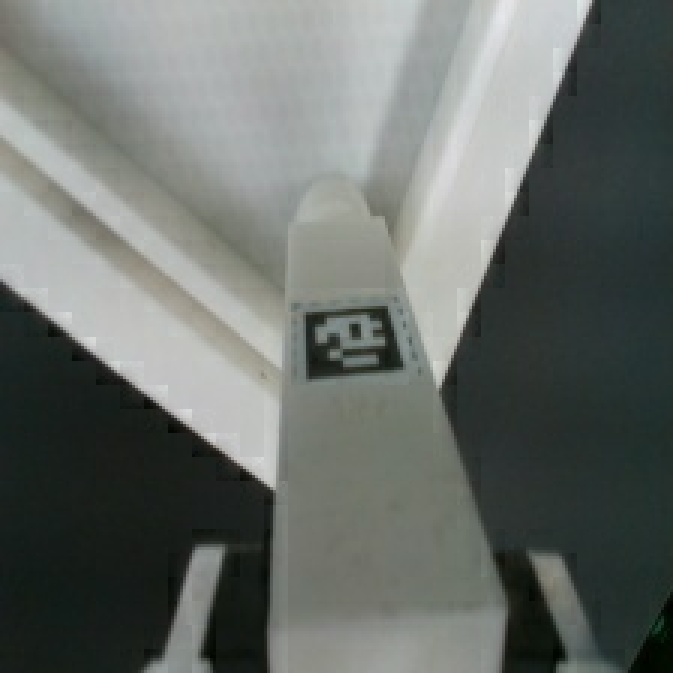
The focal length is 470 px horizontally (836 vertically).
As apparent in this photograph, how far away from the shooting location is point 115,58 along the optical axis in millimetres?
169

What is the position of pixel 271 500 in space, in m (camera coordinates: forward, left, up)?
(0.216, 0.032, -0.043)

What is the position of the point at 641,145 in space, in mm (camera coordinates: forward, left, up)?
(191, -121, 42)

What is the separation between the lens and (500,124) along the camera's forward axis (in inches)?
6.17

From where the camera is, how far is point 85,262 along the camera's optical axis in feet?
0.518

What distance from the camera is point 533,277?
0.200m

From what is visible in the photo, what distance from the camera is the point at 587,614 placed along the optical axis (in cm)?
24.3

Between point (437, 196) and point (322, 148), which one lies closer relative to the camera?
point (437, 196)

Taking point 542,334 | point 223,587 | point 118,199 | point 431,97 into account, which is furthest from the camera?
point 542,334

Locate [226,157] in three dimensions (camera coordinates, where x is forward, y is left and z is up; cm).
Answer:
(17.9, 4.3, 3.7)

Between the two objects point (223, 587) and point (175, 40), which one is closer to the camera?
point (223, 587)

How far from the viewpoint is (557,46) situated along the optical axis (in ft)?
0.500

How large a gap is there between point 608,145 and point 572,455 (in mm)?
80

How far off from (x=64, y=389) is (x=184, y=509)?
0.057m

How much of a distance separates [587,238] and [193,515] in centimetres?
18.3

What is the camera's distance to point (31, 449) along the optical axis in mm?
203

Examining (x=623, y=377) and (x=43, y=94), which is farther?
(x=623, y=377)

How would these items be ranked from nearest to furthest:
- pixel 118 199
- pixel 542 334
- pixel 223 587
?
pixel 223 587, pixel 118 199, pixel 542 334

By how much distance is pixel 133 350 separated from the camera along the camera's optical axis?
16.5 centimetres

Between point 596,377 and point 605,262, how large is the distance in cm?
3.0

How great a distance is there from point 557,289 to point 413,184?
0.236ft

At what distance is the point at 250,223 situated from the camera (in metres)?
0.185
